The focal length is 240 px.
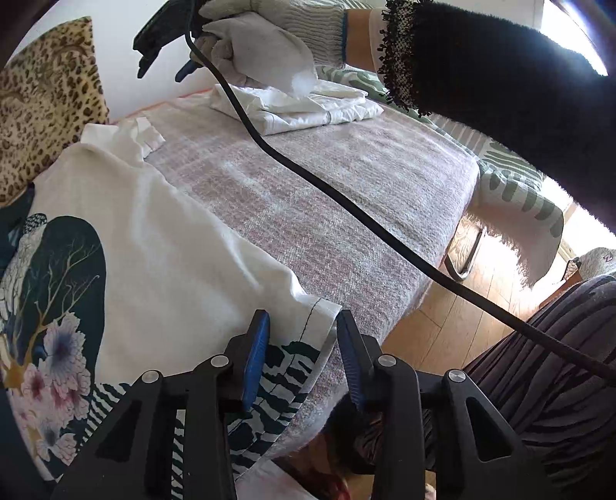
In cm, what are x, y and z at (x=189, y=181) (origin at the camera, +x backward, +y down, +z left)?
(-19.4, -6.9, 10.5)

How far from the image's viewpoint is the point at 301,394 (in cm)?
9.7

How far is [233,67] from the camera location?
0.458 ft

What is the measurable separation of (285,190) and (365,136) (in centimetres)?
17.4

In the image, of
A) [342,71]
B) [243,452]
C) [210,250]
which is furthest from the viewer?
[342,71]

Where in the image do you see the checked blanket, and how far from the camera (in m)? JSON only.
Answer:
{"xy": [347, 192], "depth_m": 0.201}

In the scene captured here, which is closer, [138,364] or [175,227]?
[138,364]

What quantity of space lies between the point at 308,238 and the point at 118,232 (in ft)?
0.505

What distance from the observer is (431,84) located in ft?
0.343

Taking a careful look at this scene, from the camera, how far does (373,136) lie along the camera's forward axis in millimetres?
291

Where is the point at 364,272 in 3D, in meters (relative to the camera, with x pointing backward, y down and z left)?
(-0.153, 0.011, -0.041)

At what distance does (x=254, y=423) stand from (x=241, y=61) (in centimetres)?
23.2

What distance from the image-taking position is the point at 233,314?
0.405 ft

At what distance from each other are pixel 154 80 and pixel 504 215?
89.3 cm

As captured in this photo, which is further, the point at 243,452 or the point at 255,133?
the point at 255,133

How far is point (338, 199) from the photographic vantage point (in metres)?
0.193

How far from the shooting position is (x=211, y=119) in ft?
0.974

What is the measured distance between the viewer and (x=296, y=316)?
111 millimetres
